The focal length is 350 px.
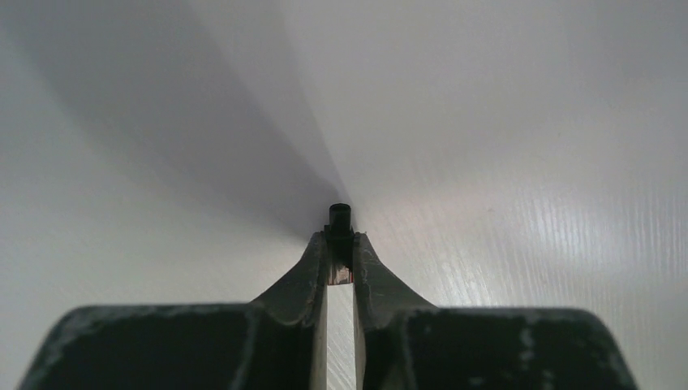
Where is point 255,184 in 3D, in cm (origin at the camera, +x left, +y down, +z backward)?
(3.5, -0.4, -13.5)

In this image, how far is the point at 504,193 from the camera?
0.530 feet

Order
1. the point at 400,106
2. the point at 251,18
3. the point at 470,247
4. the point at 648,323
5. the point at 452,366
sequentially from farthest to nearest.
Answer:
the point at 648,323
the point at 470,247
the point at 400,106
the point at 251,18
the point at 452,366

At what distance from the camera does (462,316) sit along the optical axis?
34 mm

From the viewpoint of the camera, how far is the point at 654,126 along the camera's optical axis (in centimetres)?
16.5

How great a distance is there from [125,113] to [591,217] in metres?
0.215

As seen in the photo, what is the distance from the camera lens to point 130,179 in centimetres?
12.5

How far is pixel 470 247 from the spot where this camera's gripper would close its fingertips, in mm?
66

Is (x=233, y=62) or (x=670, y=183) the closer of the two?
(x=233, y=62)

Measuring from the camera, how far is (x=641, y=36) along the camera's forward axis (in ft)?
0.474

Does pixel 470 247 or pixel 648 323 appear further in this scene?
pixel 648 323

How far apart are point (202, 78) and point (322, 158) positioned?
5.0 centimetres

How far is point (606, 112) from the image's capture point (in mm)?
156

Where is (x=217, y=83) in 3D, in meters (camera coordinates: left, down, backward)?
(0.044, -0.039, -0.118)

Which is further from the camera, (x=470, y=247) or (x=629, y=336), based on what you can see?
(x=629, y=336)

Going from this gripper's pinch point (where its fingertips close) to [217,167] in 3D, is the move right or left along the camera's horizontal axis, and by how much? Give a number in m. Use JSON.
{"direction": "left", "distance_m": 0.046}

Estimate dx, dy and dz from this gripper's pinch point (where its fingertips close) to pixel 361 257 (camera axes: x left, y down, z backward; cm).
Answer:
(-0.7, 0.2, 3.9)

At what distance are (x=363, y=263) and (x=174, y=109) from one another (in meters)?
0.082

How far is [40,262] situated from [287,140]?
10.3 centimetres

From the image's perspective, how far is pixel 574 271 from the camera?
0.193 metres

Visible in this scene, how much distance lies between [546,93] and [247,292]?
0.506 ft

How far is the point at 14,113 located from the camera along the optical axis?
11.0cm

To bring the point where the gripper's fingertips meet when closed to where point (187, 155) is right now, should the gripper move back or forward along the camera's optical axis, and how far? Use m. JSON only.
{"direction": "back", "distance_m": 0.024}

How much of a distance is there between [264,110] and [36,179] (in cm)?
8.1

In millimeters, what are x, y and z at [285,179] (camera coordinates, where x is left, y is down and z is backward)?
(23, -6, -137)

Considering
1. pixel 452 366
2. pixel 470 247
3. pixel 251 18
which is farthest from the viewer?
pixel 470 247

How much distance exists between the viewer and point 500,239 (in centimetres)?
17.2
